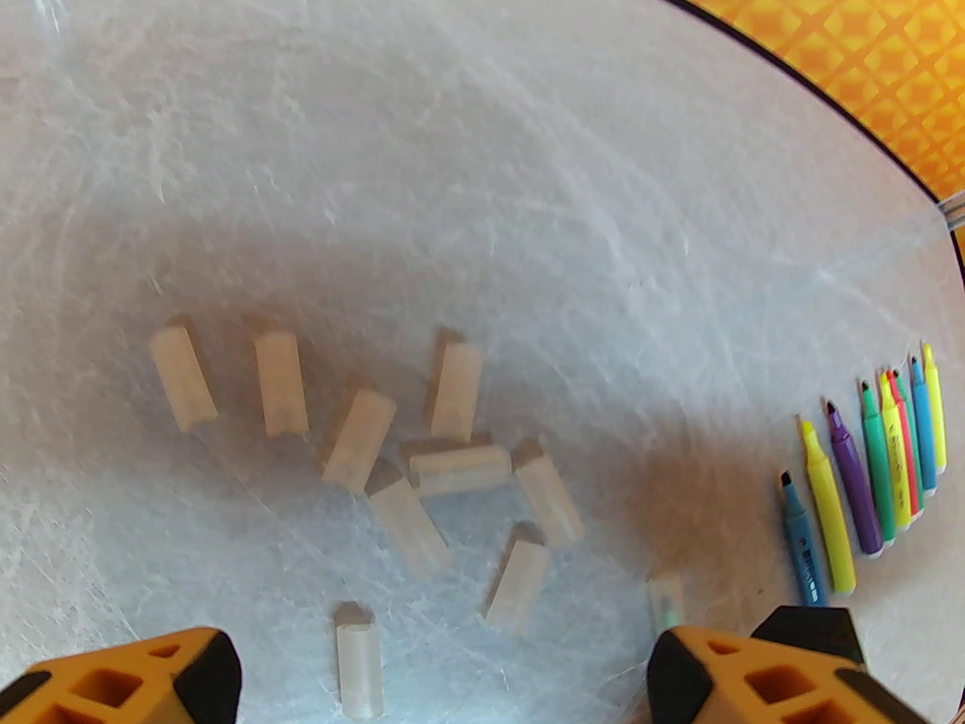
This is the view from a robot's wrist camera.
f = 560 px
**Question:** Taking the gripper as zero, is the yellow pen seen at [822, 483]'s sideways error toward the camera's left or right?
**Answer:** right

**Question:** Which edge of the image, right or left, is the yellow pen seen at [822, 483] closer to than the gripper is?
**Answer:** right

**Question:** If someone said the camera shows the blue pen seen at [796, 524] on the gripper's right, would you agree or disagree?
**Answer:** agree

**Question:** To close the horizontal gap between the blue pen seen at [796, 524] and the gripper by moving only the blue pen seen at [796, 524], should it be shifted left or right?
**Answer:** left

